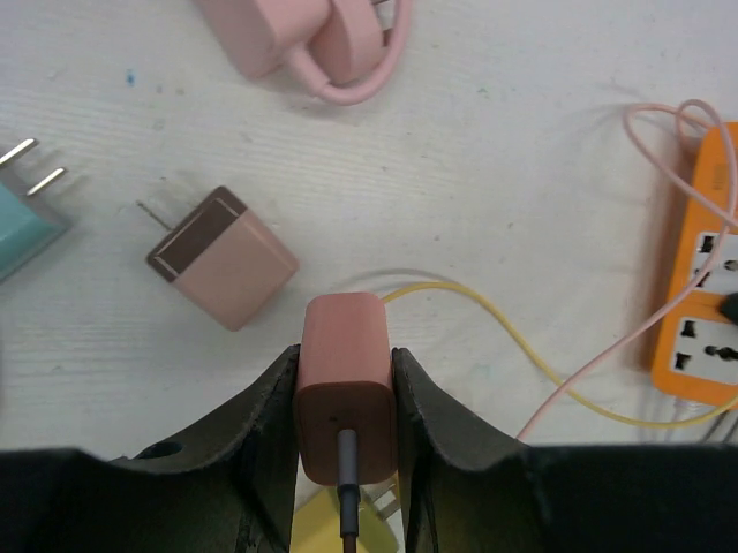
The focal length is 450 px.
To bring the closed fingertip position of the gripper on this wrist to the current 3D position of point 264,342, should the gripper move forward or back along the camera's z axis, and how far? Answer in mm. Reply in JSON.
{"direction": "forward", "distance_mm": 57}

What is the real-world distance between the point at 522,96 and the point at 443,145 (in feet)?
0.176

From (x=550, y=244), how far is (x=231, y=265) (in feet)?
0.571

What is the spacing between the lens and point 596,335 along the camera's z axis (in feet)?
0.900

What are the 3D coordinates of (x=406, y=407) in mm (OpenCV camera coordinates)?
(7, 29, 101)

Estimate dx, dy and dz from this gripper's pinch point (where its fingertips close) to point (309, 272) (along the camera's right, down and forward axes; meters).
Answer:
(-0.023, -0.028, 0.060)

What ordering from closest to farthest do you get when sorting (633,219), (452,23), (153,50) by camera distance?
(153,50) < (452,23) < (633,219)

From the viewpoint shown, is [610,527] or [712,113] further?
[712,113]

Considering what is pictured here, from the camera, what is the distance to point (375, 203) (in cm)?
21.4

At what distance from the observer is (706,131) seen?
280 millimetres

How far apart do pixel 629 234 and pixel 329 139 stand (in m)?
0.191

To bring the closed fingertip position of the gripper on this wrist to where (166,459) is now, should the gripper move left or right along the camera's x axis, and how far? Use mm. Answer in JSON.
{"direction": "left", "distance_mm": 23}

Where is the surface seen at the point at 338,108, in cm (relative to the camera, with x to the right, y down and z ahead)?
(-1.7, -7.7, 20.2)

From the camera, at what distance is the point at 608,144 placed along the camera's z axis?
0.256 m

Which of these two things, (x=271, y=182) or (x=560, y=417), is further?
(x=560, y=417)

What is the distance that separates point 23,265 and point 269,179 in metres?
0.100

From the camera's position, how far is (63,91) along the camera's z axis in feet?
0.547

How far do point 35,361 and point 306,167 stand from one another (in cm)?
13.5

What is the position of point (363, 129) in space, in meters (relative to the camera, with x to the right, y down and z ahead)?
(-0.006, -0.070, 0.207)

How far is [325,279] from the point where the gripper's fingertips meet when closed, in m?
0.069

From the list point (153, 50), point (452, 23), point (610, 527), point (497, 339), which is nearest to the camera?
point (610, 527)

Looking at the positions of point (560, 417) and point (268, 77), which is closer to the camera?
point (268, 77)

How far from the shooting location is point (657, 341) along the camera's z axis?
0.277 m

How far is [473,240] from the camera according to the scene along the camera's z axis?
0.771ft

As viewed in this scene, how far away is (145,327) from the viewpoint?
18.8 cm

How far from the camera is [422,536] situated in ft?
0.276

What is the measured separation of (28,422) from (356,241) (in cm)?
15.5
